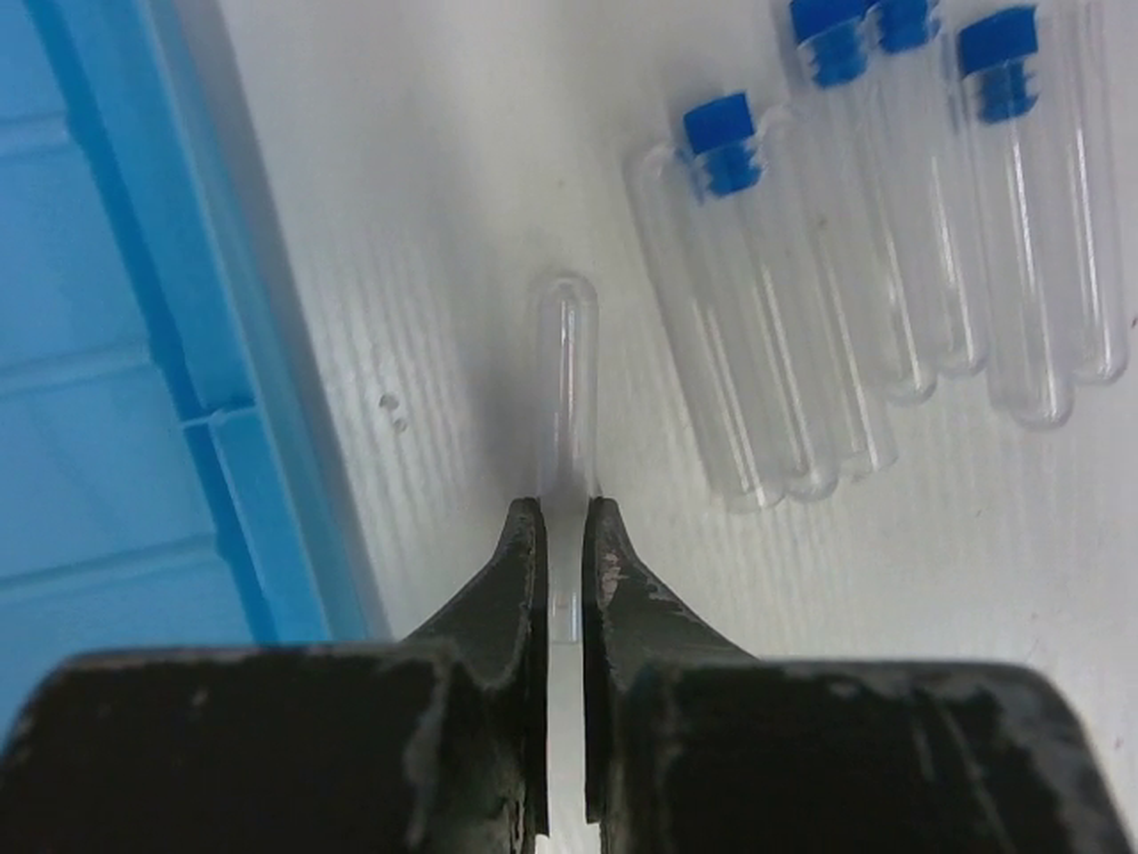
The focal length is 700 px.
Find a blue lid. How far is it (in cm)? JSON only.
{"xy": [721, 125], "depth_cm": 13.0}
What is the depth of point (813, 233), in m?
0.143
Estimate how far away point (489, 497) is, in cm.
15.1
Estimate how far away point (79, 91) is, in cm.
12.4
